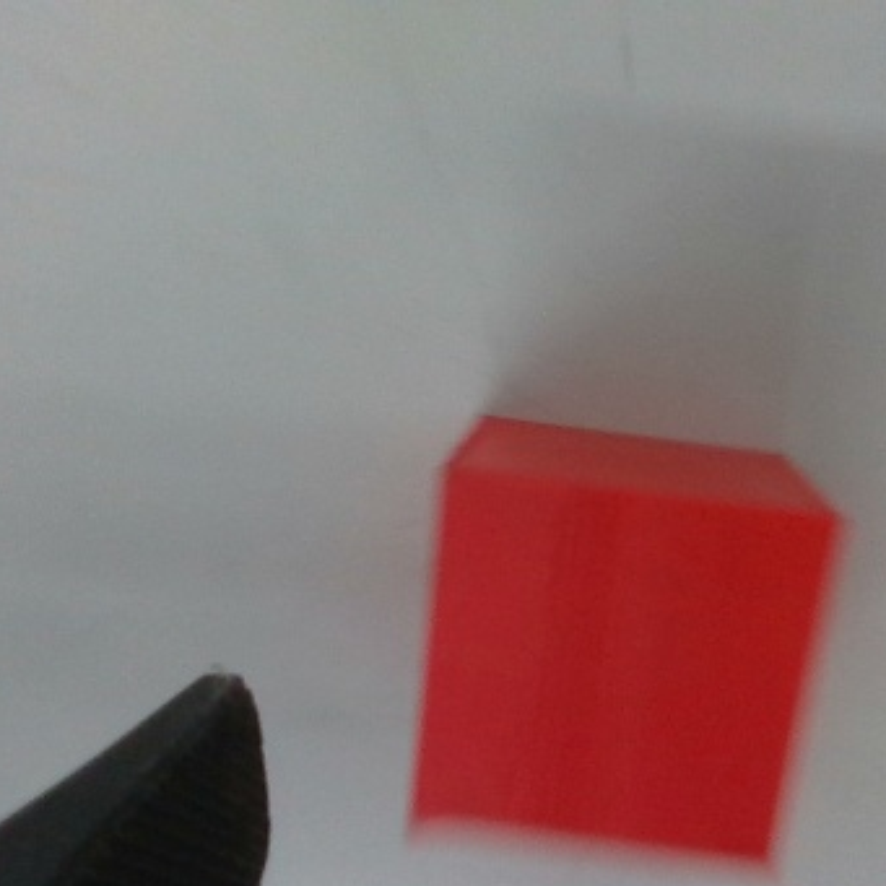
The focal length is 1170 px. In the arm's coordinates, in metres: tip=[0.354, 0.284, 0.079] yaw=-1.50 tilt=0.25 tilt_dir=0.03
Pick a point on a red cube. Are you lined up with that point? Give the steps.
Red cube: at (637, 546)
Going straight down, the gripper lands at: (598, 717)
Offset right in the image ≈ 0.004 m
Offset up in the image ≈ 0.021 m
Image right, in the arm's axes = (cos(yaw), sin(yaw)) = (cos(-1.50), sin(-1.50)) = (0.071, -0.997)
Image up, in the arm's axes = (-sin(yaw), cos(yaw)) = (0.997, 0.071)
Move = offset right × image right + offset up × image up = 0.004 × (0.071, -0.997) + 0.021 × (0.997, 0.071) = (0.021, -0.002) m
New position = tip + move = (0.354, 0.284) + (0.021, -0.002) = (0.375, 0.282) m
Distance to move = √(0.021² + (-0.002)²) = 0.021 m
Lined up (within 0.02 m)? 0.021 ≥ 0.02, so no
